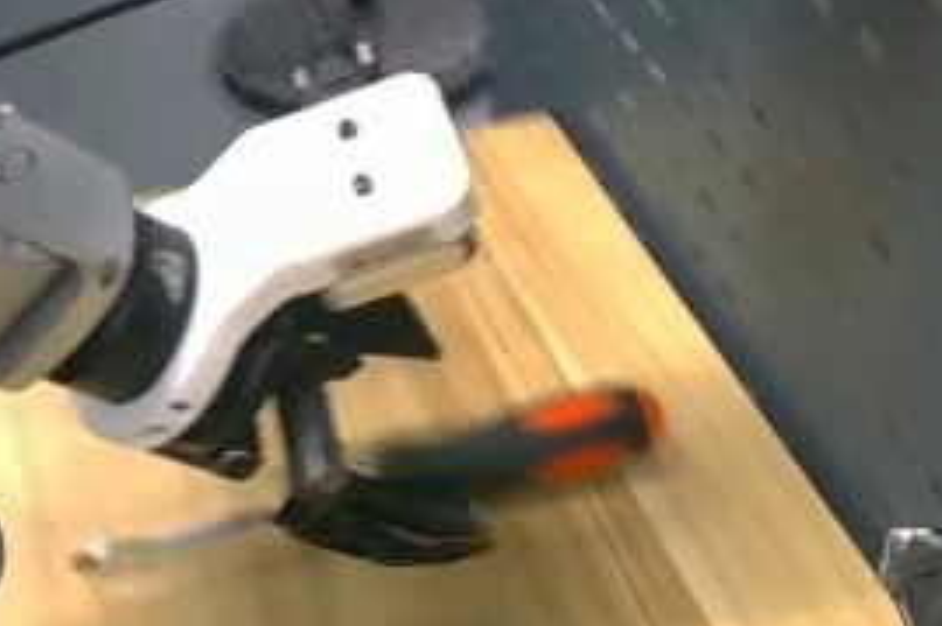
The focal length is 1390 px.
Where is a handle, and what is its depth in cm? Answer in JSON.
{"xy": [572, 442], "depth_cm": 40.6}
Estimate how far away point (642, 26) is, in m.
0.490
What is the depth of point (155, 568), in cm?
40.4
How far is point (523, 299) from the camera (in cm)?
49.0
